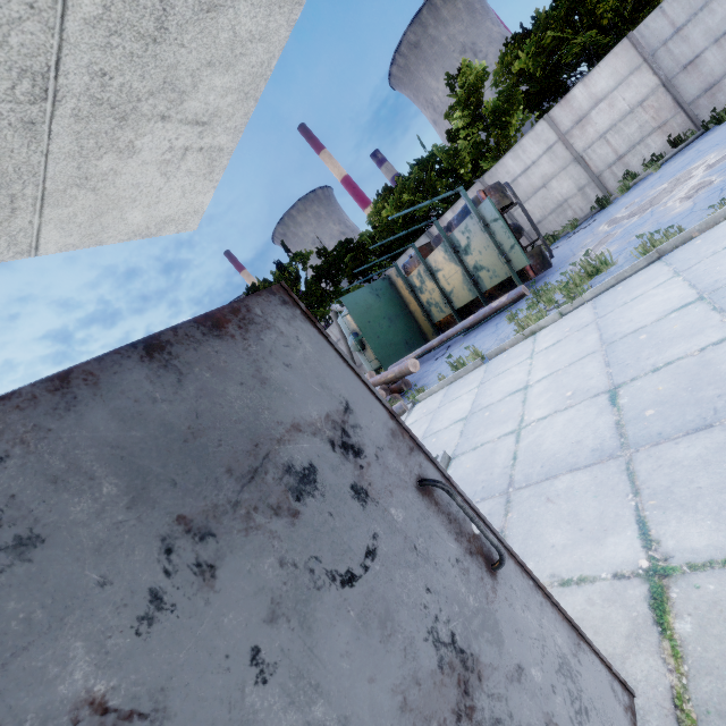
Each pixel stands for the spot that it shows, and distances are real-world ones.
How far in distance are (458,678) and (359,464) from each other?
634mm

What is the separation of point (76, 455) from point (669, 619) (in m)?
2.43

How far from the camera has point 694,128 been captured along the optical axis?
37.1 feet

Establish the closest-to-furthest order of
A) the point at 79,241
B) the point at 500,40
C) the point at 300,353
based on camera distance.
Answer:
1. the point at 300,353
2. the point at 79,241
3. the point at 500,40

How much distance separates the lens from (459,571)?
121 cm

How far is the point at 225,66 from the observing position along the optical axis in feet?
4.00

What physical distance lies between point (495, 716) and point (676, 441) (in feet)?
7.62

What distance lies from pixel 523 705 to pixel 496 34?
10048 cm

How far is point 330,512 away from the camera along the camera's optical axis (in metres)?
1.01

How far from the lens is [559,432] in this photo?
3.50 m

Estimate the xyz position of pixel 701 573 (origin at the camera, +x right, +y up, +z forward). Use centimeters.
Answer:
(163, -101, 174)

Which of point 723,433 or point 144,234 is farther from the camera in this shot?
point 723,433

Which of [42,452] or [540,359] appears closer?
[42,452]

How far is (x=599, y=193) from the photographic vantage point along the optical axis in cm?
1298

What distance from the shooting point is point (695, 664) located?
1.50 metres

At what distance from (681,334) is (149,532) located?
441cm

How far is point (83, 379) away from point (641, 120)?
16.6 metres

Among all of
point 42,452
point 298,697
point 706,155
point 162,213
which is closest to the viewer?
point 42,452

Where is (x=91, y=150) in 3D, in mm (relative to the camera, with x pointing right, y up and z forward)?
(-846, 663, 1131)

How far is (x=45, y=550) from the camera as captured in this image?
0.62m

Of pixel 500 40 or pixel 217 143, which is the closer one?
pixel 217 143

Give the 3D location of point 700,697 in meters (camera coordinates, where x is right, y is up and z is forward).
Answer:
(1.31, -1.30, 1.41)

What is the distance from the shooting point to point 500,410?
15.9ft
